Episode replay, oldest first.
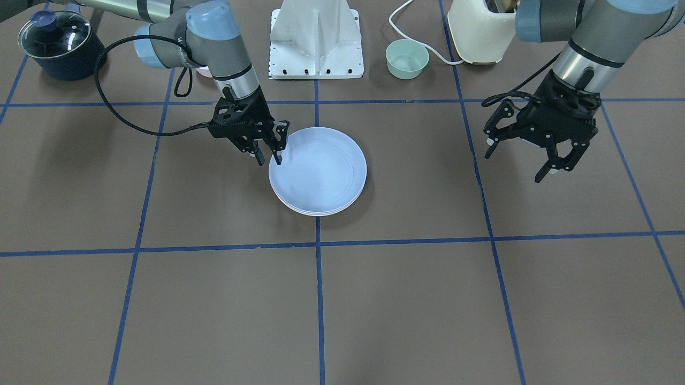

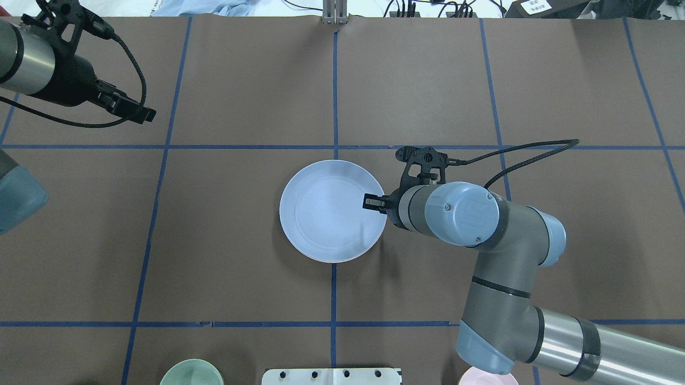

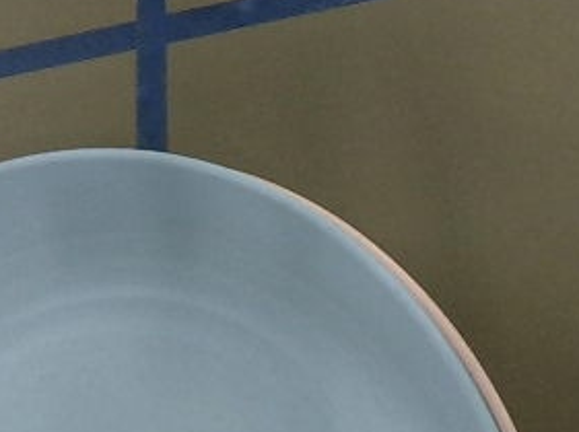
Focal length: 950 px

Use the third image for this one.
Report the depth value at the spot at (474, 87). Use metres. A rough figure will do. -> 0.25 m
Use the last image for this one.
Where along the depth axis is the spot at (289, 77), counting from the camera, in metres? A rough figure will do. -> 0.27 m
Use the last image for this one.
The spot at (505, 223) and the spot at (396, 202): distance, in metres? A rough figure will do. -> 0.03 m
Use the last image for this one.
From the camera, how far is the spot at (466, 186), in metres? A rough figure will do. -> 0.25 m
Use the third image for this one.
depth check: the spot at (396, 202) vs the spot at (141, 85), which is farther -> the spot at (141, 85)
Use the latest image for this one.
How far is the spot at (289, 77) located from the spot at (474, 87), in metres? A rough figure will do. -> 0.05 m
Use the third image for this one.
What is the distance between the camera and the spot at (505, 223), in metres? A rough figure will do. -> 0.24 m
